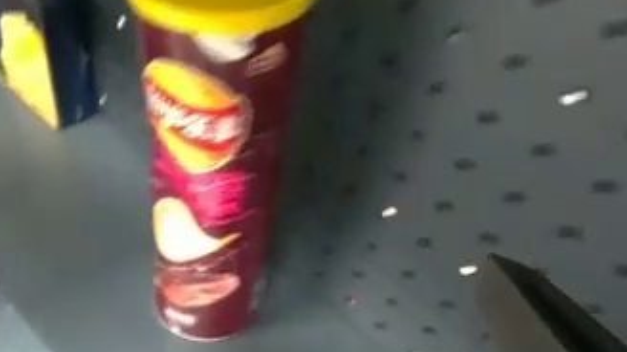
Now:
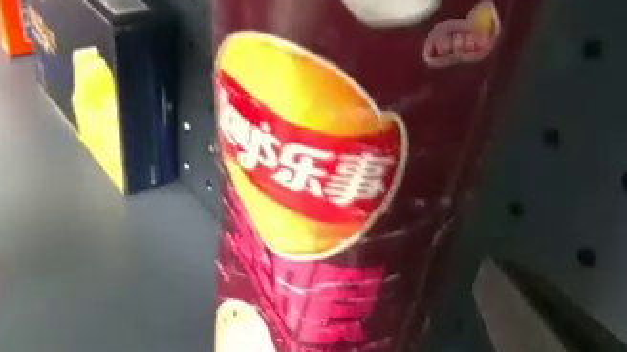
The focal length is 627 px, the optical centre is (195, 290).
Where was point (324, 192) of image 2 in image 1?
[210, 136]
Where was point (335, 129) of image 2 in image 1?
[212, 105]
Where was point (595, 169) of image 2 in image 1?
[358, 100]
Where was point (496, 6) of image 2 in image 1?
[283, 43]
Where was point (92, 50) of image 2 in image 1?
[19, 17]
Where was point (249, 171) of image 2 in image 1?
[167, 128]
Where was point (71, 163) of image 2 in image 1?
[4, 105]
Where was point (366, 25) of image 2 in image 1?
[215, 63]
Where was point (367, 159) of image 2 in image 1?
[231, 118]
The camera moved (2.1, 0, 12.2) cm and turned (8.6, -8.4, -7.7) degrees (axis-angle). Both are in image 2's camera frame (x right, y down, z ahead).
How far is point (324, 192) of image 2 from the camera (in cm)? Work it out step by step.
Match in image 1: (210, 136)
Lens distortion: small
With the camera's turn undone = (210, 136) rotated by (-8.6, 8.4, 7.7) degrees = (316, 241)
Disparity in y = 241 - 192 = 49 px
Pixels from centre = 241 - 290 = -49 px
Depth = (focal length * move down - pixels from centre * move ahead) / disparity = (627 * 0 - (-49) * 12.2) / 49 = (0 - (-597.8)) / 49 = 597.8 / 49 = 12.2 cm
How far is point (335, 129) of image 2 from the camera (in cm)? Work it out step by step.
Match in image 1: (212, 105)
Lens distortion: small
With the camera's turn undone = (212, 105) rotated by (-8.6, 8.4, 7.7) degrees = (321, 211)
Disparity in y = 211 - 129 = 82 px
Pixels from centre = 211 - 290 = -79 px
Depth = (focal length * move down - pixels from centre * move ahead) / disparity = (627 * 0 - (-79) * 12.2) / 82 = (0 - (-963.8)) / 82 = 963.8 / 82 = 11.8 cm
